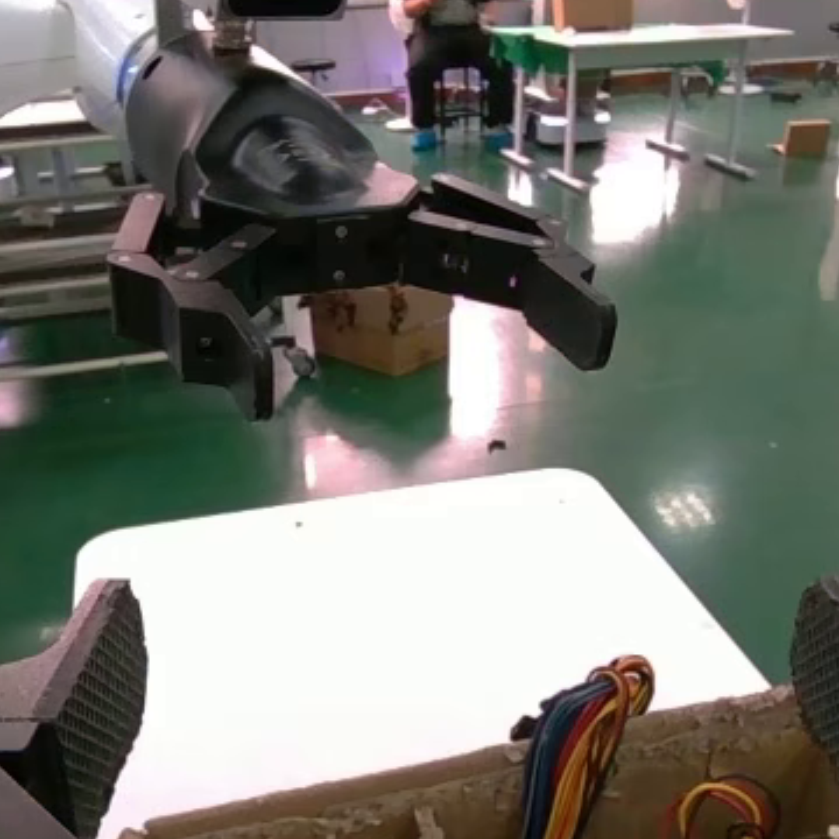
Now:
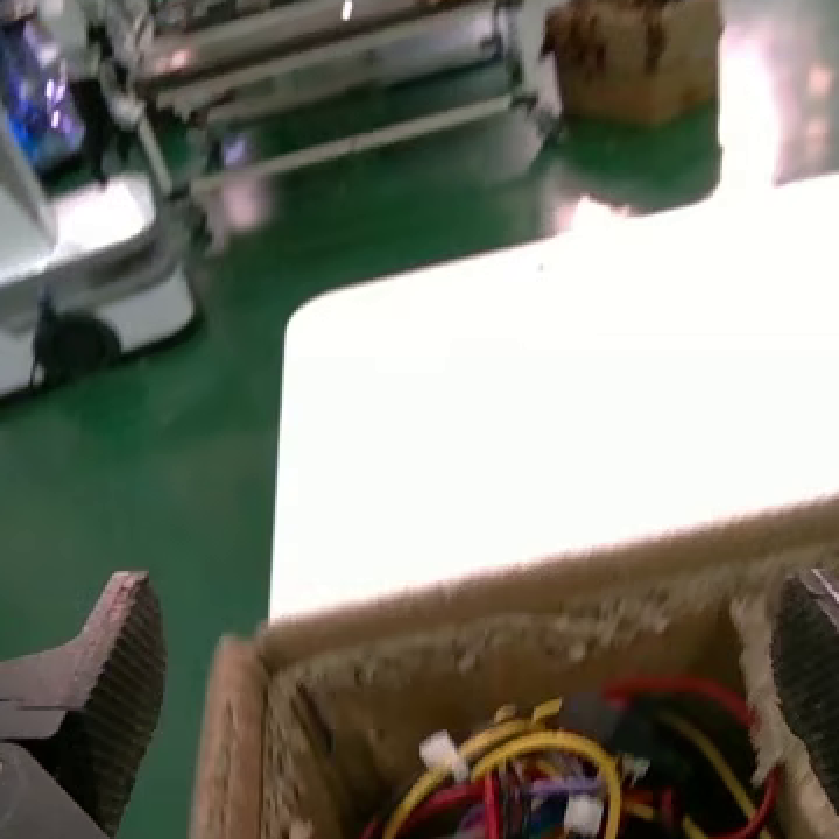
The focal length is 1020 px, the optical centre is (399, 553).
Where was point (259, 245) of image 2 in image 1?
[20, 443]
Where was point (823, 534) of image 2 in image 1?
[464, 773]
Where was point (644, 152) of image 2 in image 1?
[384, 398]
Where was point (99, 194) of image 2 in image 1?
out of view
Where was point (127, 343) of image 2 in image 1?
out of view
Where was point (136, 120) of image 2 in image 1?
out of view
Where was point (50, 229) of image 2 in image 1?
out of view
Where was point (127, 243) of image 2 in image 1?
out of view
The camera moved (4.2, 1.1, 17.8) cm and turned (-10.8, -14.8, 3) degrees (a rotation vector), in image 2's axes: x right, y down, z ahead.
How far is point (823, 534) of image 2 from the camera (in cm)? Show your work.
Same point in image 1: (464, 773)
Lens distortion: small
With the camera's turn undone = (464, 773) rotated by (10.8, 14.8, -3) degrees = (742, 572)
Shift in x = 742 − 823 = -81 px
Pixels from centre = 742 − 399 = 343 px
Depth = (focal length × move right − pixels from centre × move ahead) ÷ shift = (1020 × 4.2 − 343 × 17.8) ÷ (-81) = (4284 − 6105.4) ÷ (-81) = -1821.4 ÷ (-81) = 22.5 cm
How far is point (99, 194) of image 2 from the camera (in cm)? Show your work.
Same point in image 1: out of view, so can't triangulate
Depth by eye ≈ 251.3 cm
